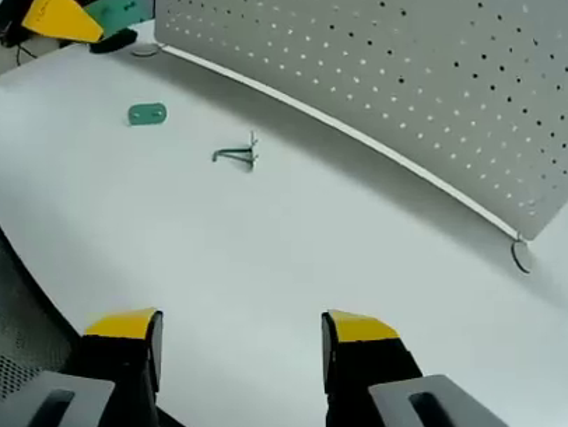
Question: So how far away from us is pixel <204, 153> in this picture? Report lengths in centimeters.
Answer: The camera is 29.4 cm from pixel <204, 153>.

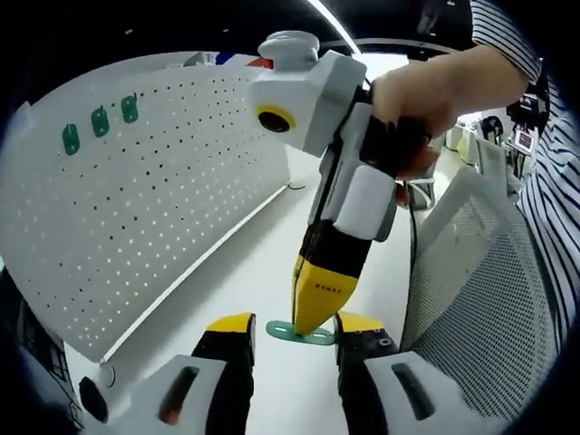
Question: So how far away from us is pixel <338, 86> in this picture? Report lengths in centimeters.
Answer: The camera is 7.9 cm from pixel <338, 86>.

